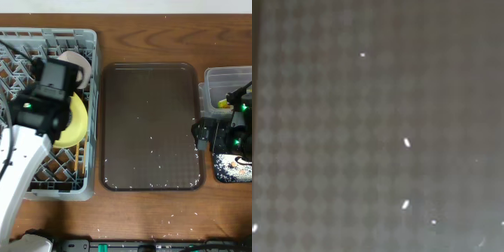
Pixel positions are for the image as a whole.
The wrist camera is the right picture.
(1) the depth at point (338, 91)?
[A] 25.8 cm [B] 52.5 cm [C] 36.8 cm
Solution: C
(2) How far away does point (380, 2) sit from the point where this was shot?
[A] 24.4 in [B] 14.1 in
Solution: B
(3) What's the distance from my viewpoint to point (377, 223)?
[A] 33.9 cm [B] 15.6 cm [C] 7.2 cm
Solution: A
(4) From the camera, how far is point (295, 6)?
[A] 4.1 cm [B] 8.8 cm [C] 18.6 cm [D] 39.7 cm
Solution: D
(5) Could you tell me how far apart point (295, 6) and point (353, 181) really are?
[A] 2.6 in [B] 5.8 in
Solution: B
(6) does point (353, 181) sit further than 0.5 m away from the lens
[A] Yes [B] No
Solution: B
